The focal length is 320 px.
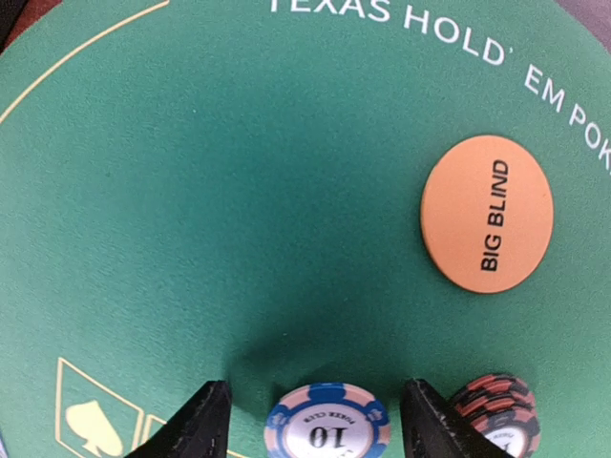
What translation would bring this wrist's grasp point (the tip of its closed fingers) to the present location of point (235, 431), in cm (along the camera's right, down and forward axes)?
(-2.8, 1.8, 0.4)

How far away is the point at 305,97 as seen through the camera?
92 millimetres

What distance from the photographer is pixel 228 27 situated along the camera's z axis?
0.299ft

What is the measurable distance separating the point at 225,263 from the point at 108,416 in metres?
0.087

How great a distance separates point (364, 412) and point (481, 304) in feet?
0.166

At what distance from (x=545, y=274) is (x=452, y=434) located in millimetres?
67

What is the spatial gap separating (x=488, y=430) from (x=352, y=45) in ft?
0.426

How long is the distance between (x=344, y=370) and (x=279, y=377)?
0.021m

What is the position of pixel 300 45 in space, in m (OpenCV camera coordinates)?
(-0.003, -0.057, 0.091)

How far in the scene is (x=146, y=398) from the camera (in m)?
0.097

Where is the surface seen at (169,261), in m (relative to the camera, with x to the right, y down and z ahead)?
(-0.044, 0.011, 0.094)

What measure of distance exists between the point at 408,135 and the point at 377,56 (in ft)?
0.089

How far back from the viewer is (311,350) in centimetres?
9.5

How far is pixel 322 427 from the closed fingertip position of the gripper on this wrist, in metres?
0.010

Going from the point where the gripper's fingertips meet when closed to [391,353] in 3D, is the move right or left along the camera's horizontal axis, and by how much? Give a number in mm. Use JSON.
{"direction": "right", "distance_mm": 24}

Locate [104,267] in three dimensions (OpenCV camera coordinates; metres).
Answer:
(-0.070, 0.014, 0.095)

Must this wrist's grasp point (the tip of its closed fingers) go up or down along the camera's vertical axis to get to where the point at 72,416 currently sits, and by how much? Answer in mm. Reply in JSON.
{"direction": "down", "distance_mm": 29}

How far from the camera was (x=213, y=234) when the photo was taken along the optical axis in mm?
94

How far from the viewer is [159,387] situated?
9.6 centimetres

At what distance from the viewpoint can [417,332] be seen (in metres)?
0.094

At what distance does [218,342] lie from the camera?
95 mm

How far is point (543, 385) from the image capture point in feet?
0.310
